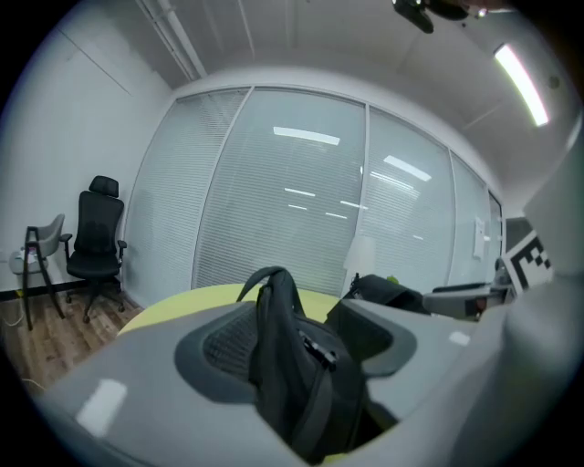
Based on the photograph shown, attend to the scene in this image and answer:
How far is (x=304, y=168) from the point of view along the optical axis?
913mm

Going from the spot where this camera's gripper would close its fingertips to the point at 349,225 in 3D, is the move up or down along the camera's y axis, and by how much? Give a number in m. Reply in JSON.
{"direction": "up", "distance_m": 0.101}

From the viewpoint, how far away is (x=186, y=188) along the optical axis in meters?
0.91

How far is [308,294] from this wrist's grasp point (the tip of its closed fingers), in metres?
0.77

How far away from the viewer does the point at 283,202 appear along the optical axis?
0.90m

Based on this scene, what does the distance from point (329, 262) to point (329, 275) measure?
0.09m

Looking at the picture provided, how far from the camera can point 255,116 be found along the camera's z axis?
37.16 inches

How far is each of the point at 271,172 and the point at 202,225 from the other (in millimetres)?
628

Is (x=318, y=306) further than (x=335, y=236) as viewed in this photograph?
No

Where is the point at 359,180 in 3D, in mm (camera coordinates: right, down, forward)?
(477, -383, 907)

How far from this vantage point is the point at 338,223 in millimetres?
888

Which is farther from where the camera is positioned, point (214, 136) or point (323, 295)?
point (214, 136)

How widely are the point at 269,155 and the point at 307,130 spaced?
367 millimetres

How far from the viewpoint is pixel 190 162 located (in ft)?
3.04

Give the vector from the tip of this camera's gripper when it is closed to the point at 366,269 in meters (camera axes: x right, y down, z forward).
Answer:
(0.331, 0.117, 0.473)

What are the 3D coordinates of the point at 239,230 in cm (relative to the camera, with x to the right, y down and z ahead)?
(-36.0, -1.7, 88.7)

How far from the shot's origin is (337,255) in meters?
0.87

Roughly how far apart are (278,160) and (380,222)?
0.85 m

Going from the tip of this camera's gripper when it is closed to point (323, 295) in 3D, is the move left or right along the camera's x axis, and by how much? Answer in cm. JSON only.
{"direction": "right", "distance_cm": 17.9}

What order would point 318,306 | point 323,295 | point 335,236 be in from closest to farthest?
point 318,306 → point 323,295 → point 335,236

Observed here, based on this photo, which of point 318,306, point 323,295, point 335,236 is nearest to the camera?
point 318,306

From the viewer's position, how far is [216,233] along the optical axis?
0.89 m

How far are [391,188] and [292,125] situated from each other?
92.8 cm

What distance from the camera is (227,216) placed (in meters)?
0.89

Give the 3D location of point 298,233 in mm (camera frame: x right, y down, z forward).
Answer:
(36, 1, 885)

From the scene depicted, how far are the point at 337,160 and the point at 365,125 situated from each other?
50.6 centimetres
